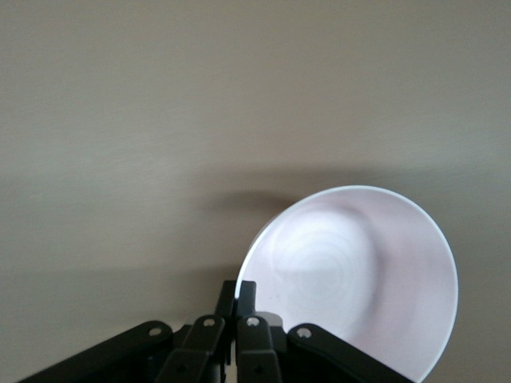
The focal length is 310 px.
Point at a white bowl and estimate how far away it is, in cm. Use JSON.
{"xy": [354, 262], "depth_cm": 19.6}
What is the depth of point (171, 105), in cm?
20.3
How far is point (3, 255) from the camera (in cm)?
20.2
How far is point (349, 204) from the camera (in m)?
0.179
